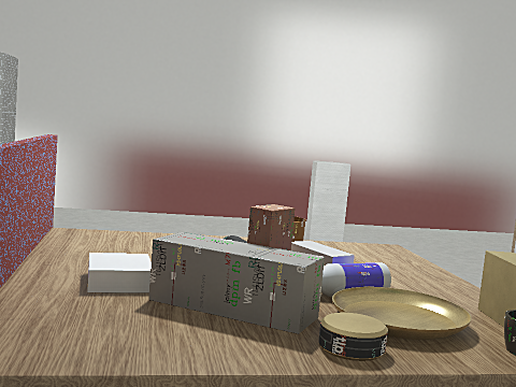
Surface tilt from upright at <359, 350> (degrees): 0
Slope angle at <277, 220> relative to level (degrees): 90
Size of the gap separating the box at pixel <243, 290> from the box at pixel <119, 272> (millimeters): 16
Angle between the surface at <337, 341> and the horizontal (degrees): 90
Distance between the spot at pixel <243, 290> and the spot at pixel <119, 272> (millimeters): 207
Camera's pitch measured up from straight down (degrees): 83
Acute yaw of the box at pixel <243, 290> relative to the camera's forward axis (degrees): 66
